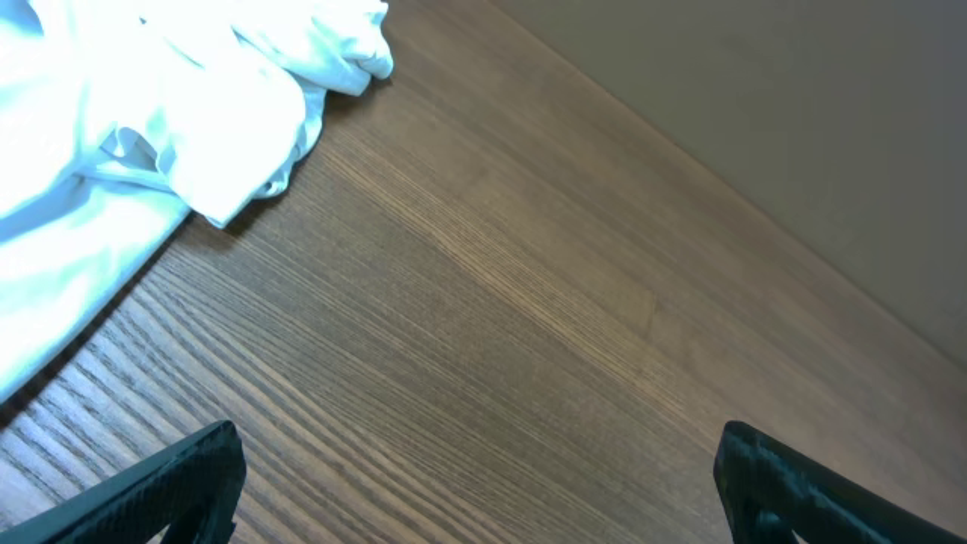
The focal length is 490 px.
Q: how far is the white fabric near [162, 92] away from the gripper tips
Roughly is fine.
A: Roughly 0.23 meters.
